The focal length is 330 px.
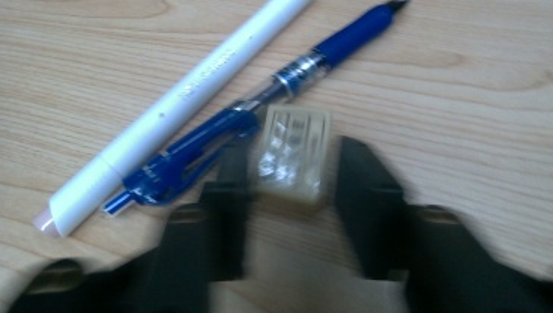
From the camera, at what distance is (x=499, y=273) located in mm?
56

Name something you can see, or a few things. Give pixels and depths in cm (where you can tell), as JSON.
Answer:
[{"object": "blue pen", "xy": [244, 118], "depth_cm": 12.0}, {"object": "small clear plastic block", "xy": [293, 154]}, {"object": "white pen", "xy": [184, 98], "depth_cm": 12.1}]

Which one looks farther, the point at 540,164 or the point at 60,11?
the point at 60,11

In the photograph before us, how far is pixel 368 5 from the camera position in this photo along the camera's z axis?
0.152 meters

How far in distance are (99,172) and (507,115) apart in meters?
0.148

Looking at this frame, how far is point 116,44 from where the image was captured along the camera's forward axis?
0.475 feet

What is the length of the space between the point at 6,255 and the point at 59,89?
2.69 inches

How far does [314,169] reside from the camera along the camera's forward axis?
3.69 inches

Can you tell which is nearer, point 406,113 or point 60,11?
point 406,113

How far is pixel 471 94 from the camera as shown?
130 millimetres

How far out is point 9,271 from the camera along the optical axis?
0.338ft

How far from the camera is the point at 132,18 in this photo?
15.2cm

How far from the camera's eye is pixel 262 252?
10.5cm

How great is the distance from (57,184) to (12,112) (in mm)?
44

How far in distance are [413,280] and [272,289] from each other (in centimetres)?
4.6

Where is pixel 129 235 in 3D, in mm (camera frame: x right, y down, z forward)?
(-49, 27, 108)

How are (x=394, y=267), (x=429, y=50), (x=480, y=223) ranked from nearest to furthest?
(x=394, y=267) → (x=480, y=223) → (x=429, y=50)

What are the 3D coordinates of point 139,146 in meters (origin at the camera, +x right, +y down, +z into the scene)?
(-0.048, -0.003, 0.112)
